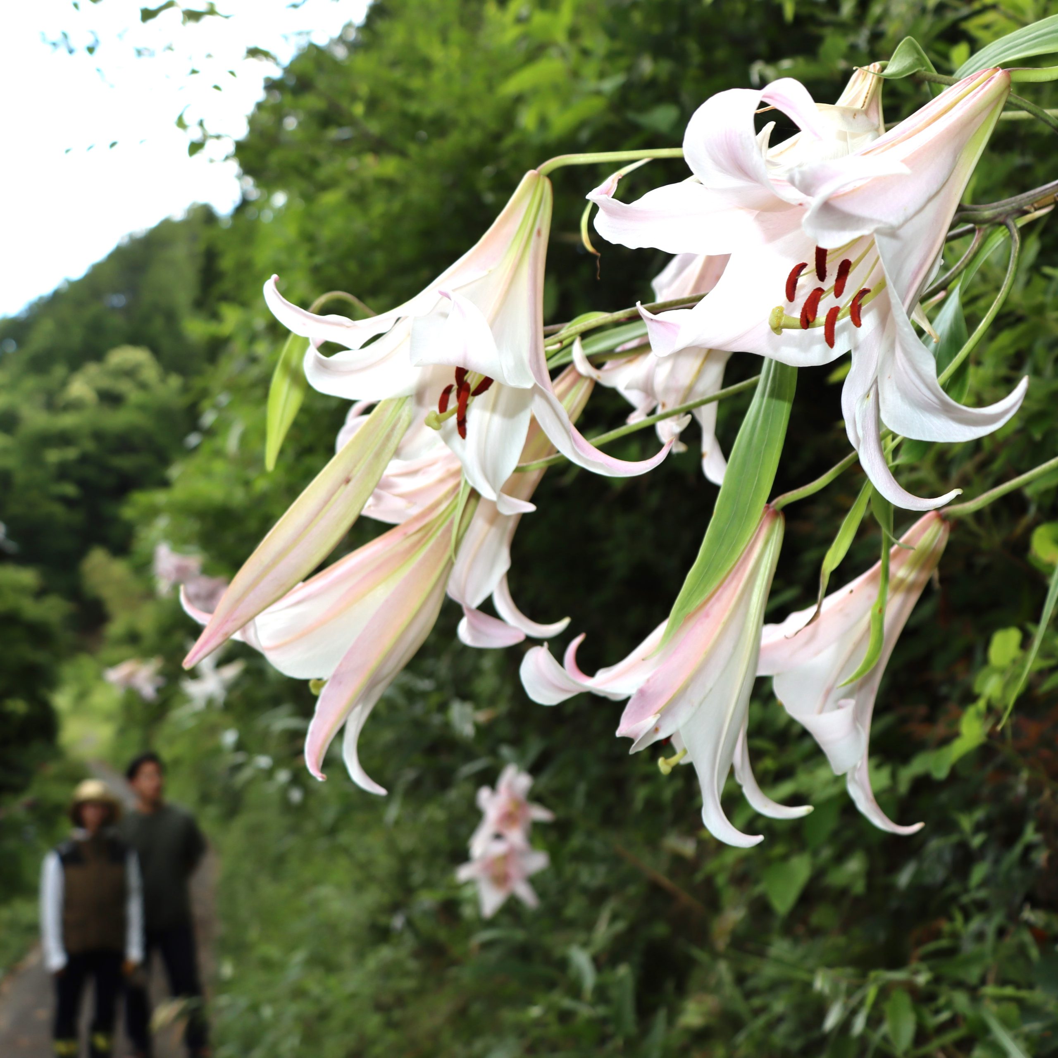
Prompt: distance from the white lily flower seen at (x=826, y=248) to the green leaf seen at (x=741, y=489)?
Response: They're about 9.6 cm apart.

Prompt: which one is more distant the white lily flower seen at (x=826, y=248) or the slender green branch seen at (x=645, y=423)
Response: The slender green branch, I'd say.

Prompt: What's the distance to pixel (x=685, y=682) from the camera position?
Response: 55.8 cm.

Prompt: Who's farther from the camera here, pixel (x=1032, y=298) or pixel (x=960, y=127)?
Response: It would be pixel (x=1032, y=298).

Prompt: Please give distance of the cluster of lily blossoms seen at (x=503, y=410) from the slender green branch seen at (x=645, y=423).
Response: About 5.5 cm apart.

